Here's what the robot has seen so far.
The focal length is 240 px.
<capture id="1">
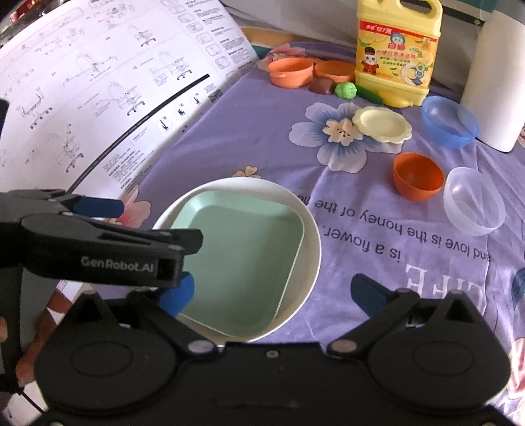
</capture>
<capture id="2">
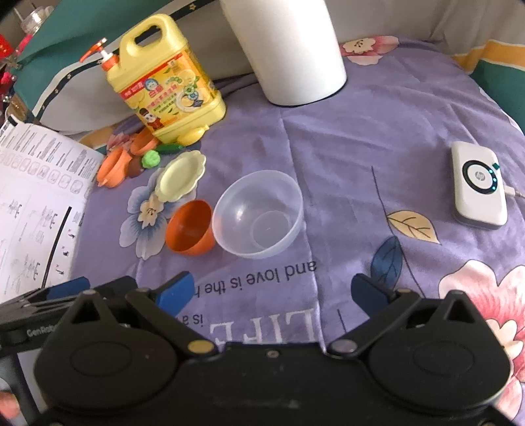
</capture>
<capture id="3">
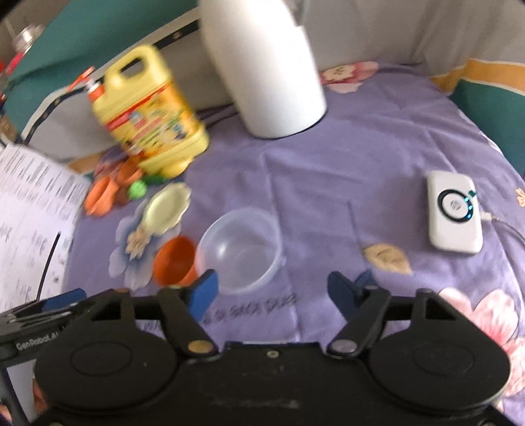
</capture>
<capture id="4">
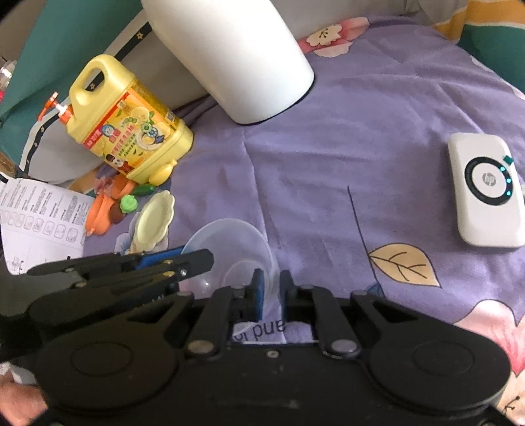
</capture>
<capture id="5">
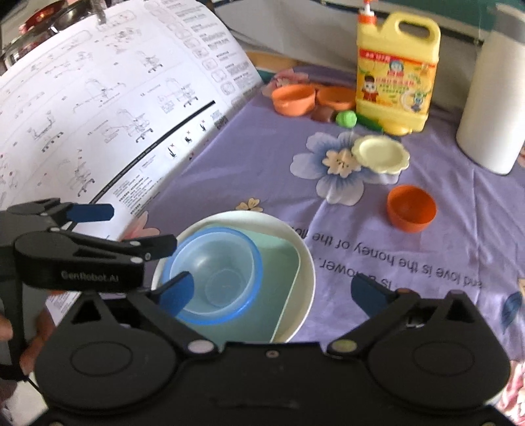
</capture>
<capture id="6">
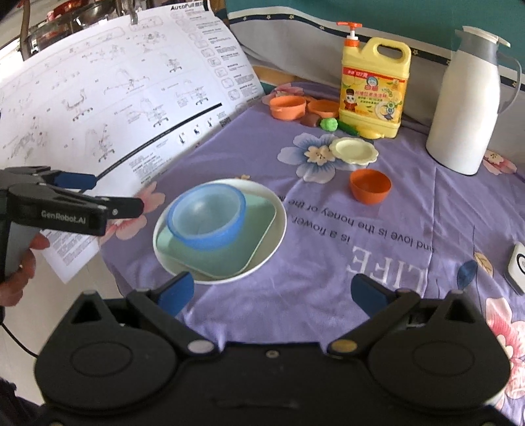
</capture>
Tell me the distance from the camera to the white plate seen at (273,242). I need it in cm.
~30.0 centimeters.
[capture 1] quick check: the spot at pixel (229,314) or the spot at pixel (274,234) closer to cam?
The spot at pixel (229,314).
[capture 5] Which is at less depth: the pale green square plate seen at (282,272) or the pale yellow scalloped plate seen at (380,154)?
The pale green square plate.
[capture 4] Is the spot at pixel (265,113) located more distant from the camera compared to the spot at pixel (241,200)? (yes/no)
Yes.
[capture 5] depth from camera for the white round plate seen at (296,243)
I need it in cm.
~27.2 centimeters.
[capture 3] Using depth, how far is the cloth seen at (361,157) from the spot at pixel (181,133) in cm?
~29.2 centimeters.
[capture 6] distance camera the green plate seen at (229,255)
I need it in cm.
~29.6 centimeters.
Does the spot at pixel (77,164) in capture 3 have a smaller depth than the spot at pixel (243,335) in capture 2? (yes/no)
No.
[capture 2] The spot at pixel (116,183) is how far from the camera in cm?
~44.3 centimeters.
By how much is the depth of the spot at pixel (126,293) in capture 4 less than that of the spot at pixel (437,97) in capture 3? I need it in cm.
21.9 centimeters.
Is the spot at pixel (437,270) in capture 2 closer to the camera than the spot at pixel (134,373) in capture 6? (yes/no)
No.
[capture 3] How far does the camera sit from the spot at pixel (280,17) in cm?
~23.4 centimeters.
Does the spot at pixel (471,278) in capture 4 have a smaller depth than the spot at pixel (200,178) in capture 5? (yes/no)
Yes.
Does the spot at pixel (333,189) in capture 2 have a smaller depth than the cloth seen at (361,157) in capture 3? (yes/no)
Yes.
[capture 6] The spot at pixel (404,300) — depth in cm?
~7.6 centimeters.
